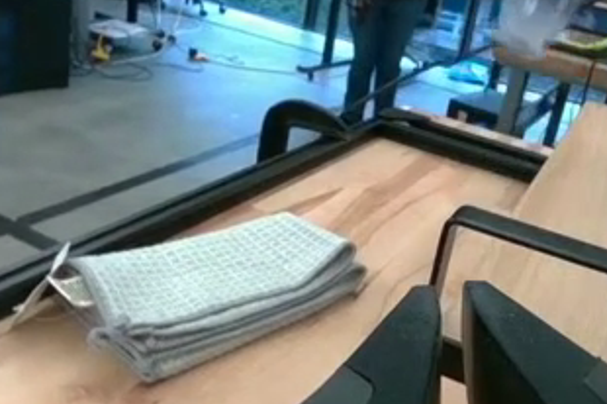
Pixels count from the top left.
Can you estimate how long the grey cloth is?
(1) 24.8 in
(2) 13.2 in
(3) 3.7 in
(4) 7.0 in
4
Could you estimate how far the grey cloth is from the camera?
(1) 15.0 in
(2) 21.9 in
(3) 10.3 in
1
